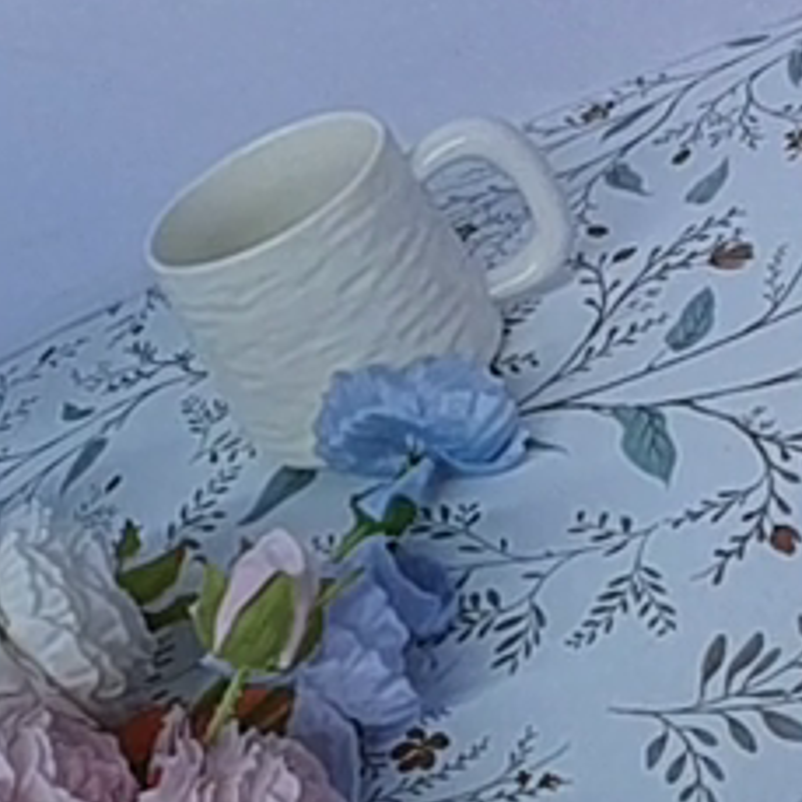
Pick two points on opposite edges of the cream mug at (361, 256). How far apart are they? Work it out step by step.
True size ≈ 12.6 cm
Opposite edges: (201, 352), (539, 152)
Apparent size = √((539 − 201)² + (352 − 152)²) = 393 px
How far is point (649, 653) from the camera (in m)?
0.280
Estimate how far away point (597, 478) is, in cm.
33.0
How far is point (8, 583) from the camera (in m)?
0.289
